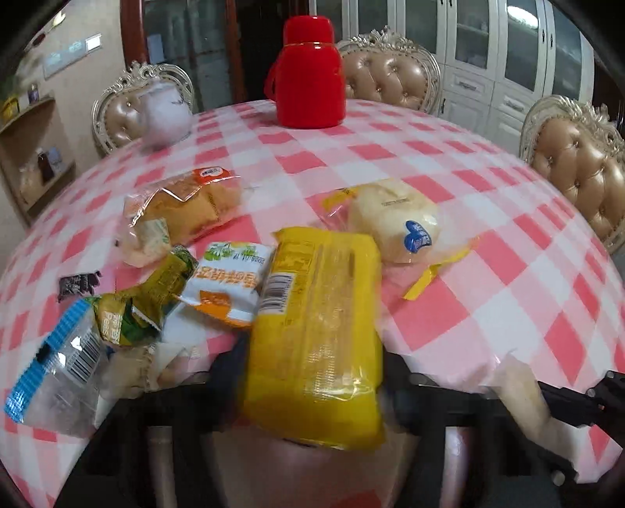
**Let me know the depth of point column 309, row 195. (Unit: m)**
0.247

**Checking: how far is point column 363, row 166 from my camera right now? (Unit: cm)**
29.4

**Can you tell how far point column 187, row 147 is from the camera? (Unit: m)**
0.407

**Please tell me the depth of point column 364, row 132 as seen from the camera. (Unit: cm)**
40.6

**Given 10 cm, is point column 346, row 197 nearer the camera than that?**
No.

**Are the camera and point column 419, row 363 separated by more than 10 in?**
No.

